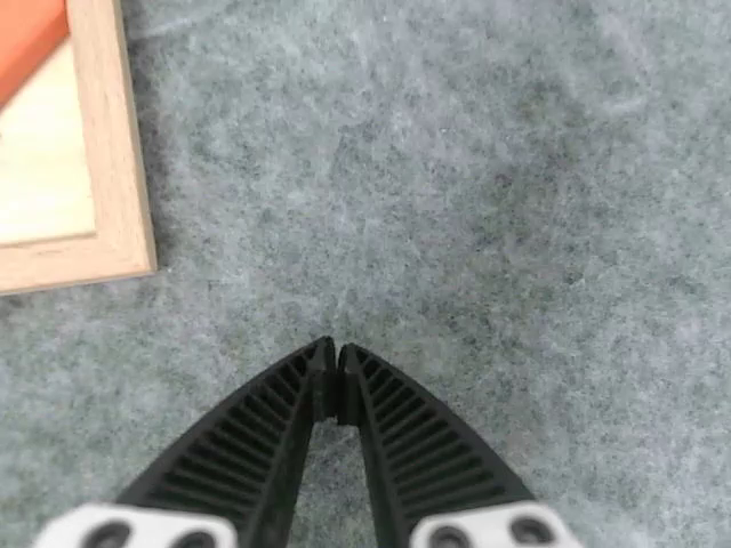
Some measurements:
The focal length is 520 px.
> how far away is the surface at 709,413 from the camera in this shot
156 mm
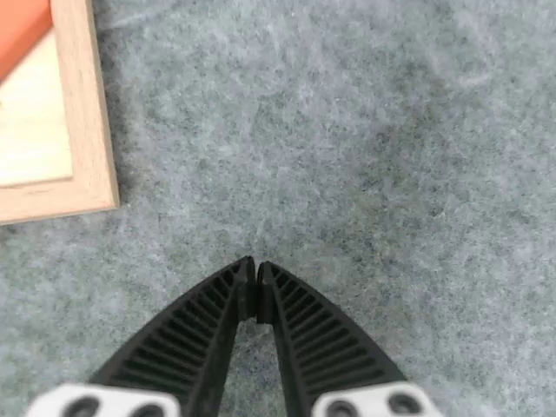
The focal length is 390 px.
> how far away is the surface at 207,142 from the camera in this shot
138 mm
